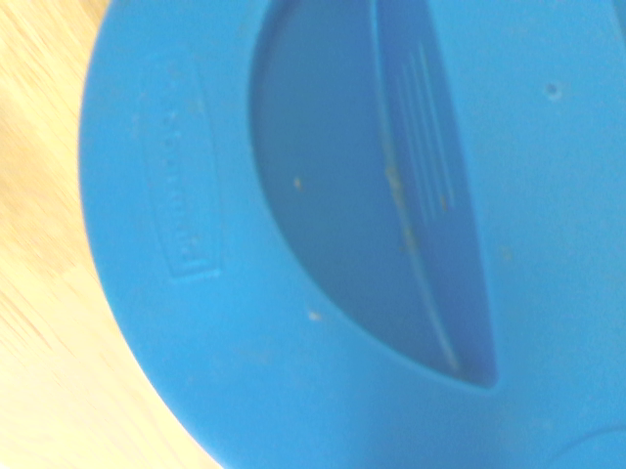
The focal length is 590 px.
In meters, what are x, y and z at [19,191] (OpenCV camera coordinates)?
(-0.152, -0.019, 0.309)

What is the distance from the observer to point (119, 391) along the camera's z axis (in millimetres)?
381

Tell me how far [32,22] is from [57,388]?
0.214 m

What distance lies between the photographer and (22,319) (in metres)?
0.341

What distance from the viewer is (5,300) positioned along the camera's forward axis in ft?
1.090

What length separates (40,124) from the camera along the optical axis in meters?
0.299

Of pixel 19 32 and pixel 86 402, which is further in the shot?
pixel 86 402

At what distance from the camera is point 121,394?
382mm

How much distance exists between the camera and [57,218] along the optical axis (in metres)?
0.325

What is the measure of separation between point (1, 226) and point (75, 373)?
0.345 ft

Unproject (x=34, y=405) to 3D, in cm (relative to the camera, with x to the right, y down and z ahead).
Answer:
(-17.1, 10.8, 36.7)

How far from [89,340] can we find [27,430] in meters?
0.074

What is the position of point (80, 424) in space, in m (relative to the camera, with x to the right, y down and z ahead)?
(-0.149, 0.125, 0.382)

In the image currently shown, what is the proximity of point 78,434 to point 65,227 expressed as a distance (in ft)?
0.476

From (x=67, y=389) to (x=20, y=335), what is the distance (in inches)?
1.88

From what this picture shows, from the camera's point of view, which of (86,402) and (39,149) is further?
(86,402)

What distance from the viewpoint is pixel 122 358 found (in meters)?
0.371

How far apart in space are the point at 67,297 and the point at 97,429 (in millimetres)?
100

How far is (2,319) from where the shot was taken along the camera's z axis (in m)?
0.337

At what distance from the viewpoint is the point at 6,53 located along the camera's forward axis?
0.934 feet
